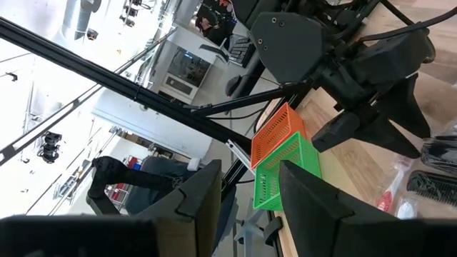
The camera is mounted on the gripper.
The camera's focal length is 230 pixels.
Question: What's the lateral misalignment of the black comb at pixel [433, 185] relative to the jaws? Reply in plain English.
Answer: The horizontal offset in the image from the tool tip to the black comb at pixel [433, 185] is 21.7 centimetres to the right.

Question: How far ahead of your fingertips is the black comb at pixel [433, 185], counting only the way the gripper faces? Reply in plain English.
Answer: The approach depth from the fingertips to the black comb at pixel [433, 185] is about 12.1 centimetres.

